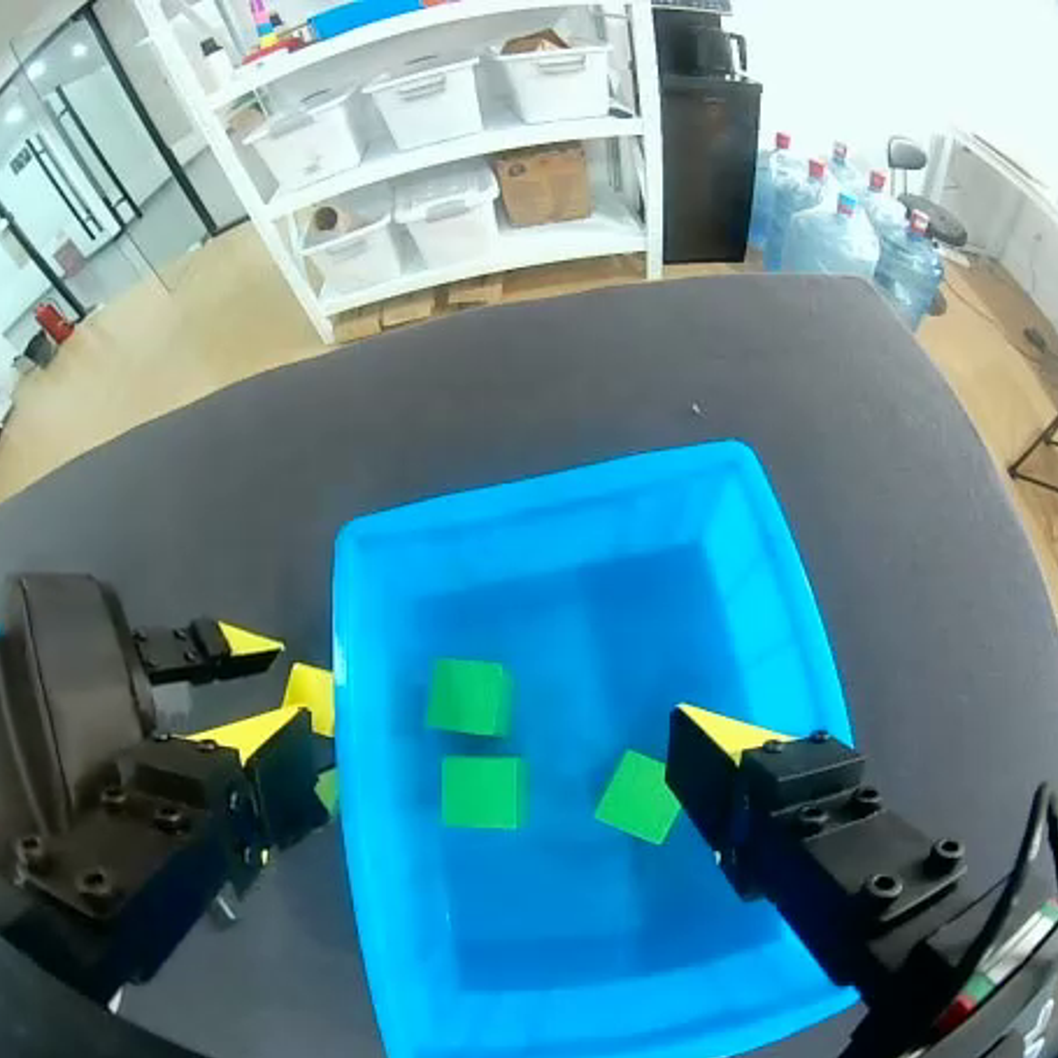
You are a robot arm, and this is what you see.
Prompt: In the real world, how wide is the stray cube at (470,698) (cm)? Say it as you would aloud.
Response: Three centimetres.

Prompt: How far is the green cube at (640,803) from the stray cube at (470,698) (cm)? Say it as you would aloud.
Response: Eight centimetres.

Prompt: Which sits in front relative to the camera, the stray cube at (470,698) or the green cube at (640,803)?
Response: The green cube.

